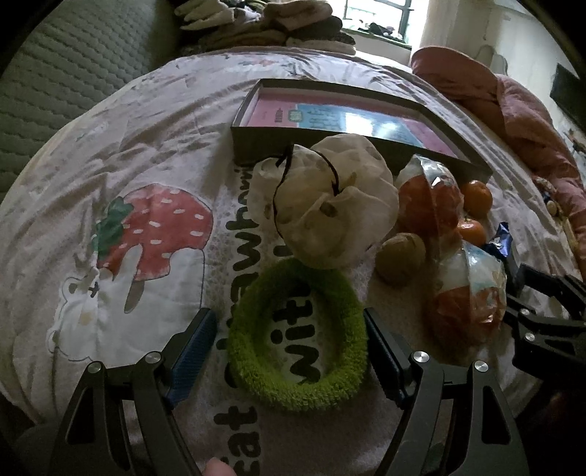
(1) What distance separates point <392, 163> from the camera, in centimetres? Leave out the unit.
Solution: 18.7
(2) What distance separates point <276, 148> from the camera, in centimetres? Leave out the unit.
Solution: 18.0
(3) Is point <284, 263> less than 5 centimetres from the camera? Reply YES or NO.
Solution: NO.
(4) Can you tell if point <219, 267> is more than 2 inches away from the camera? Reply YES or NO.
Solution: YES.
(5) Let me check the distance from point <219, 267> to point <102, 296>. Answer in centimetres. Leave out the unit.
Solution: 9.0
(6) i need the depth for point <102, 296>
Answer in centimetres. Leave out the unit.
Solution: 11.2
